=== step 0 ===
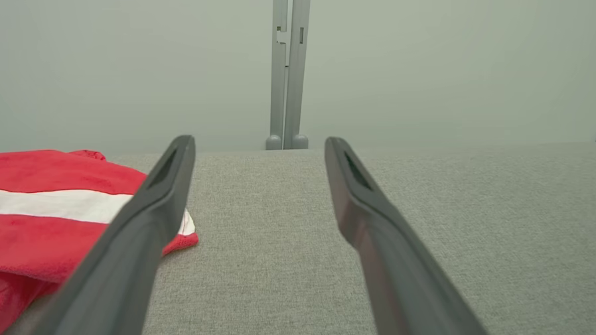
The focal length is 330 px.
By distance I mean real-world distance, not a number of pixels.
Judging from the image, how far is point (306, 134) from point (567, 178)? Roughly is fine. 20 inches
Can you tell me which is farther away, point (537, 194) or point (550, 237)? point (537, 194)
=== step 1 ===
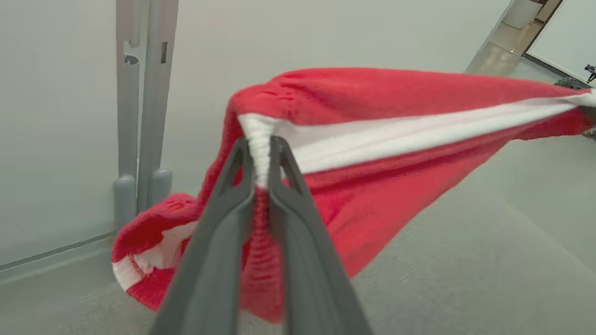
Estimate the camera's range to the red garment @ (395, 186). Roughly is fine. 6 inches
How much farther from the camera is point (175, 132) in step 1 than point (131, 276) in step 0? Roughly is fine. 20 inches
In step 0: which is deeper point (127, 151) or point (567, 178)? point (127, 151)
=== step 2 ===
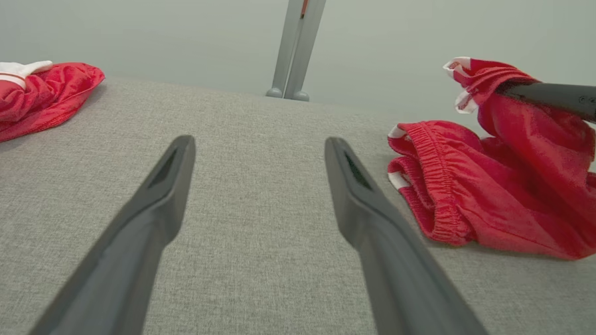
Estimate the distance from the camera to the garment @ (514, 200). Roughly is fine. 11 inches
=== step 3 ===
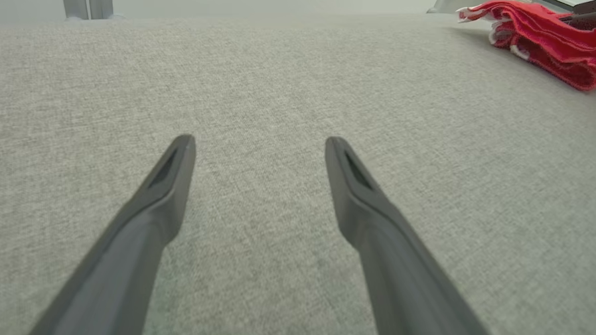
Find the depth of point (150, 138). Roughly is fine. 5 inches
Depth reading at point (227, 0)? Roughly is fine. 24 inches
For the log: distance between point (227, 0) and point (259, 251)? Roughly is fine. 24 inches
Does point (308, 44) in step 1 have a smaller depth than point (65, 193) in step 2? no
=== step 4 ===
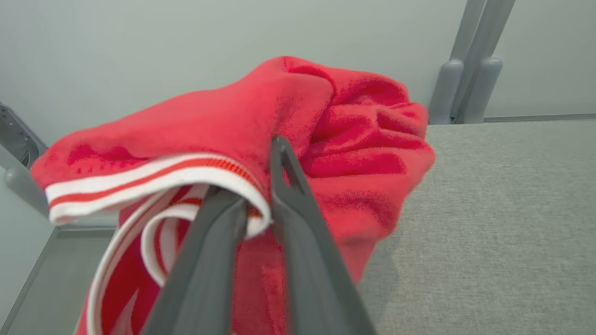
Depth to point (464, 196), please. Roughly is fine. 12 inches
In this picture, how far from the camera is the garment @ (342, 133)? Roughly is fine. 6 inches
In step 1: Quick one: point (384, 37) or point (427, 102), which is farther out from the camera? point (384, 37)
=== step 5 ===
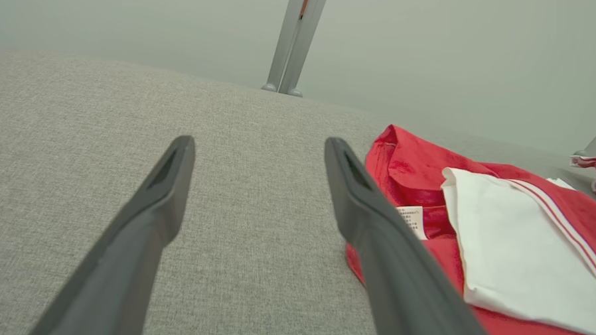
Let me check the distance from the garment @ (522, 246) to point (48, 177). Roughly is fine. 14 inches
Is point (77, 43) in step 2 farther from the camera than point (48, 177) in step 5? yes
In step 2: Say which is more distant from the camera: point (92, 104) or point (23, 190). point (92, 104)
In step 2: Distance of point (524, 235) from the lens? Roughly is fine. 10 inches
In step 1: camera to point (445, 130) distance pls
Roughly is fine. 6 inches
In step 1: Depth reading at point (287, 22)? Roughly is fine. 21 inches
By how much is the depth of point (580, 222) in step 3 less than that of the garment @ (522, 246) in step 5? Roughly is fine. 3 inches
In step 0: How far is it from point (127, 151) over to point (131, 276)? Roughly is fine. 31 inches
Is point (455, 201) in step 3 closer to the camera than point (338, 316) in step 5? yes
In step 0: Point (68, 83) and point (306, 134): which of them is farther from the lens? point (306, 134)
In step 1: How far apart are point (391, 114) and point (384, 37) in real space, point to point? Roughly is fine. 25 inches
